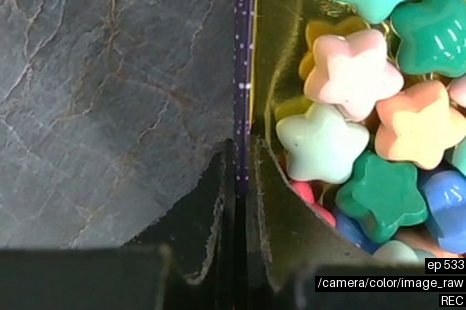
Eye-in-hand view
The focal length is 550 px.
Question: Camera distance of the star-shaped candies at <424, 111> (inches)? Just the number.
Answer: 5

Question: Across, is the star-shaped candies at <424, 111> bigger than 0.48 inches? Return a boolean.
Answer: True

